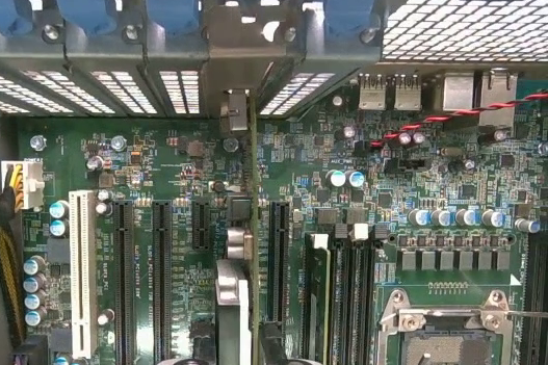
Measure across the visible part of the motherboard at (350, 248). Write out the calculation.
Actual size ≈ 27.6 cm
Endpoints: (22, 226), (527, 260)
Size in pixels = √((527 - 22)² + (260 - 226)²) = 506 px
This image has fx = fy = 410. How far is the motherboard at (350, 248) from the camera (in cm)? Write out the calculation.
Distance = focal length · actual size / size in pixels = 410 · 27.6 / 506 = 22.4 cm
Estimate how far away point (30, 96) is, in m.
0.16
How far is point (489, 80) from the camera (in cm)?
18.7
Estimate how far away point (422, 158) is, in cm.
21.8
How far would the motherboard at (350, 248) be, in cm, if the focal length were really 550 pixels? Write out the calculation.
Distance = focal length · actual size / size in pixels = 550 · 27.6 / 506 = 30.0 cm
